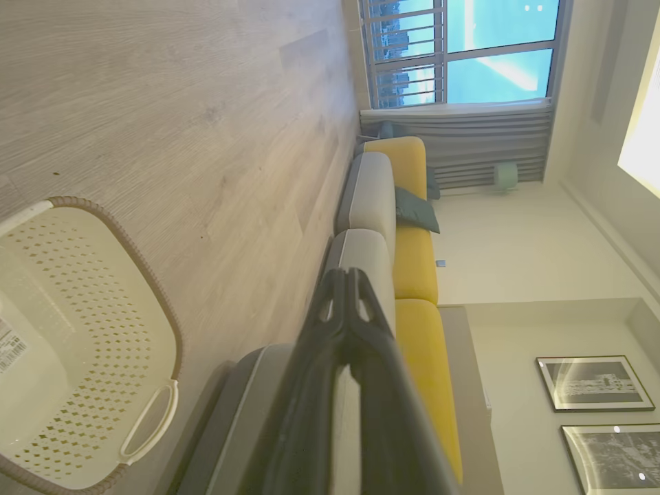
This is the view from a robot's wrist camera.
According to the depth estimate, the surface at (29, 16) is 1.5 feet from the camera.
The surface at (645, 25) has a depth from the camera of 8.5 feet.
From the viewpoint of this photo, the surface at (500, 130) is 12.2 feet away.
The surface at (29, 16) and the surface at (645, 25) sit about 13.8 feet from each other.
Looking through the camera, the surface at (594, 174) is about 11.2 feet away.
